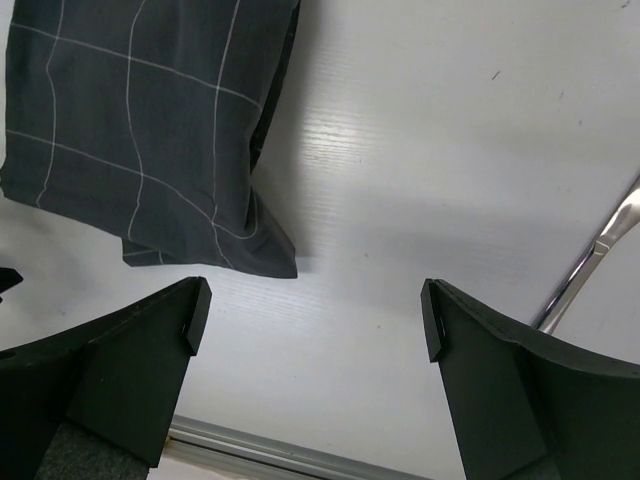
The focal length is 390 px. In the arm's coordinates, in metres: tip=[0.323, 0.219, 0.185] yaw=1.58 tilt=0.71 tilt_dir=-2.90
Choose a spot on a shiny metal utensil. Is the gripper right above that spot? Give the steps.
Shiny metal utensil: pixel (625, 217)
Going straight down, the gripper lands at: (364, 223)
Gap right in the image ~ 0.187 m
Gap up in the image ~ 0.008 m
Image right, in the arm's axes = (cos(yaw), sin(yaw)) = (cos(1.58), sin(1.58)) = (-0.009, 1.000)
Image up, in the arm's axes = (-sin(yaw), cos(yaw)) = (-1.000, -0.009)
Move = gap right * image right + gap up * image up = 0.187 * (-0.009, 1.000) + 0.008 * (-1.000, -0.009) = (-0.010, 0.187) m
New position = tip + move = (0.323, 0.219) + (-0.010, 0.187) = (0.313, 0.406) m
Length of the move = sqrt((-0.010)**2 + 0.187**2) = 0.187 m
Lined up (within 0.02 m)? 0.187 >= 0.02, so no
